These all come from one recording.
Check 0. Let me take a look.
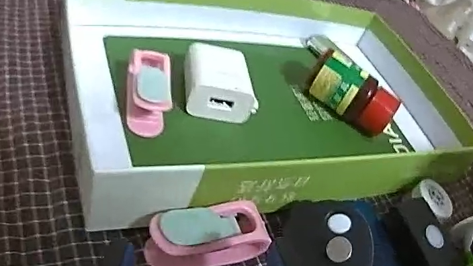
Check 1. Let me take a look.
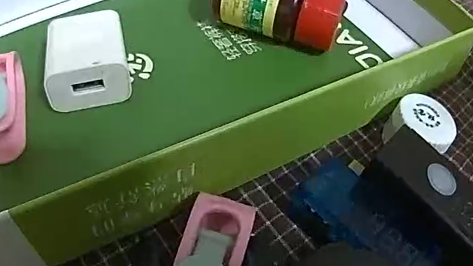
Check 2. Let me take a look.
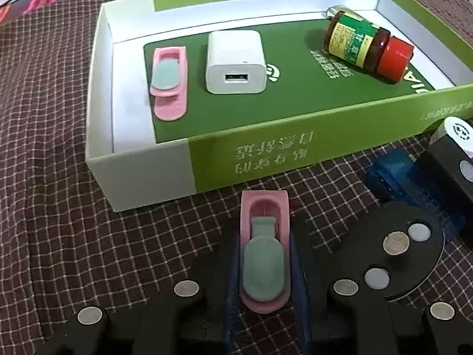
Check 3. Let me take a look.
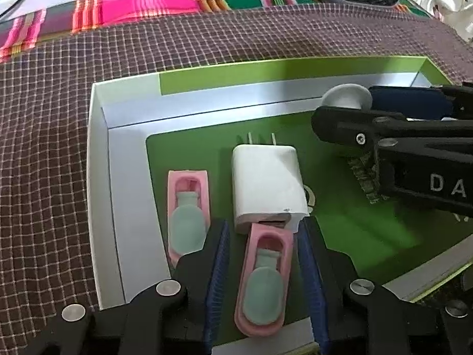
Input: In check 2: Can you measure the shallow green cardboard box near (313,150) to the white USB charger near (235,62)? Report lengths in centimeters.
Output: Roughly 6.3cm in a straight line.
